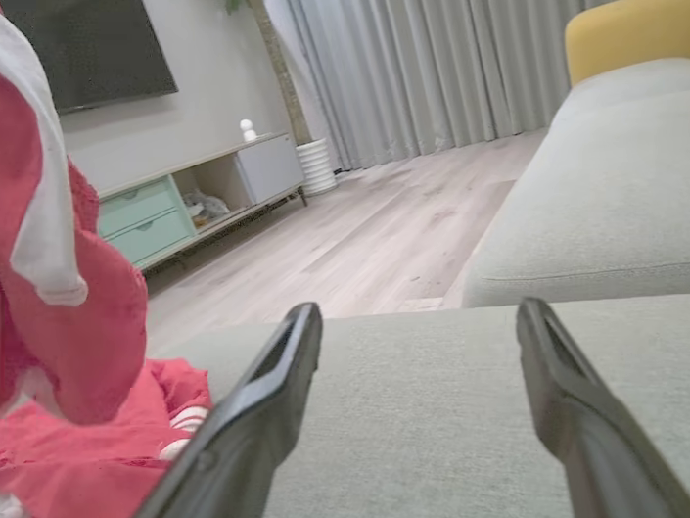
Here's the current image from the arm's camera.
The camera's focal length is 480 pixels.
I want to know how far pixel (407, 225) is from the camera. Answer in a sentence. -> Pixel (407, 225) has a depth from the camera of 2131mm.
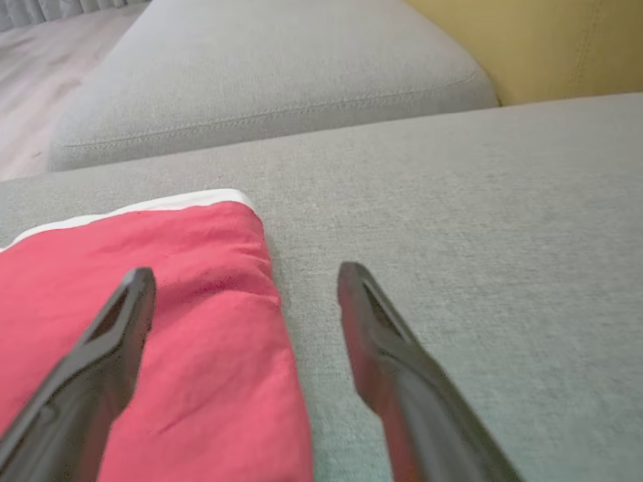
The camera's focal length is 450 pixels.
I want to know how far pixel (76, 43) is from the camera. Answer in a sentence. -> Pixel (76, 43) has a depth from the camera of 2345mm.
